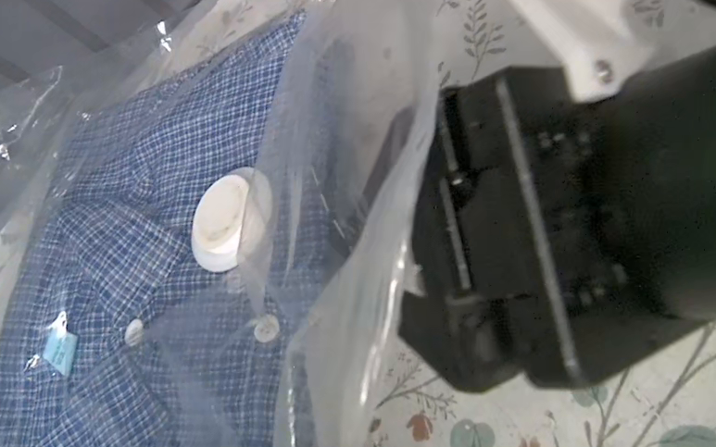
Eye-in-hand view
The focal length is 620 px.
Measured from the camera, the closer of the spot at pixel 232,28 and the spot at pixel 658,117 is the spot at pixel 658,117.
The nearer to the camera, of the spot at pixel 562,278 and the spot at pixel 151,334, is the spot at pixel 562,278.
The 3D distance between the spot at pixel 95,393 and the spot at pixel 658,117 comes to 30.3 centimeters.
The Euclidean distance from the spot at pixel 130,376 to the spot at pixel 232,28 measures 24.2 centimeters.
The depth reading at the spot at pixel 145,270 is 33.8 centimeters.
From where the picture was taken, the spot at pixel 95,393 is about 33.5 centimeters away.
